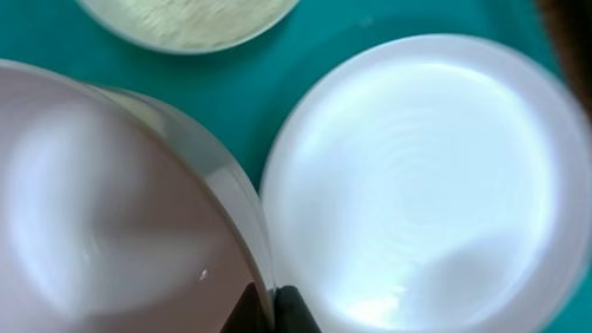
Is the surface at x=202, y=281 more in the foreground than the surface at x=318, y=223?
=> yes
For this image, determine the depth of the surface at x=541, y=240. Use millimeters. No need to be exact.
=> 236 millimetres
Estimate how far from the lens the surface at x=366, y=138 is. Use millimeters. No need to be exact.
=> 220 millimetres
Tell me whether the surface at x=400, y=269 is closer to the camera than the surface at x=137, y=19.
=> no
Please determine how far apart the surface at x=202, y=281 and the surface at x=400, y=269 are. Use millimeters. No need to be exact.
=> 140 millimetres
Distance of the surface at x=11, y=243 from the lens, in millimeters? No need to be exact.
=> 123 millimetres
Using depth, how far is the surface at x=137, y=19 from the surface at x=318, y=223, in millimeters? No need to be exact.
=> 146 millimetres
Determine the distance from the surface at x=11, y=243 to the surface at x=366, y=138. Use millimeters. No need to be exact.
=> 172 millimetres
